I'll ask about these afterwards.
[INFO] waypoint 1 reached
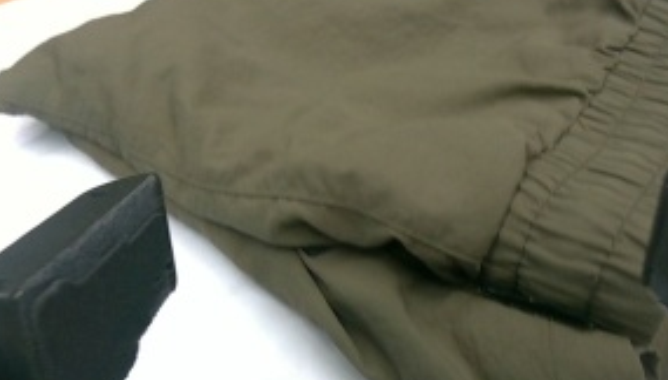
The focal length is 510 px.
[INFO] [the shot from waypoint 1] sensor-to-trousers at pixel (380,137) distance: 14.9 centimetres
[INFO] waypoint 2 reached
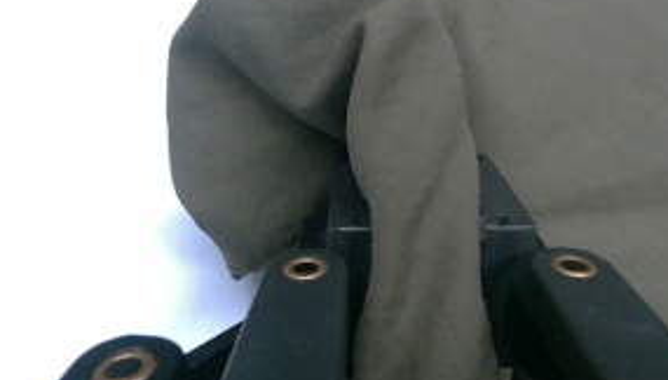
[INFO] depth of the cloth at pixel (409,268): 7.8 centimetres
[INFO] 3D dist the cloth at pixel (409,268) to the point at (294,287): 1.9 centimetres
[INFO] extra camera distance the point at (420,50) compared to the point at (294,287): 2.1 centimetres
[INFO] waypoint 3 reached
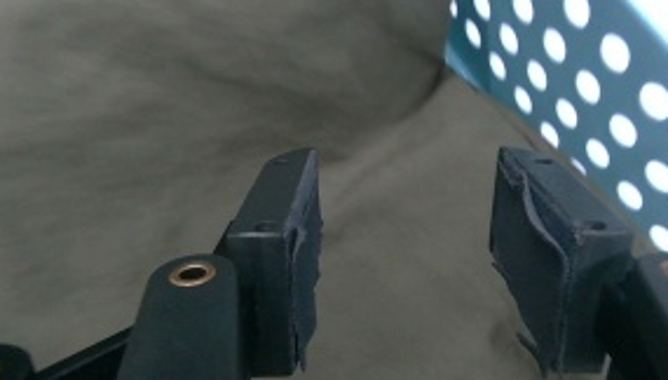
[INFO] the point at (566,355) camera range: 8.2 centimetres
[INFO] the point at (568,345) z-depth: 8.2 centimetres
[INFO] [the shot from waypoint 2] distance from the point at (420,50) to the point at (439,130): 1.6 centimetres
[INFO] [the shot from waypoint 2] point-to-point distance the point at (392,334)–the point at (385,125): 3.5 centimetres
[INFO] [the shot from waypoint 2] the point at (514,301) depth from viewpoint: 7.8 centimetres
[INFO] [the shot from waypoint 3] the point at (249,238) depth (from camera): 7.7 centimetres
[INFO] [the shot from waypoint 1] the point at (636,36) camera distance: 20.9 centimetres
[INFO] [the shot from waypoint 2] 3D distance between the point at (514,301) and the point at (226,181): 7.2 centimetres
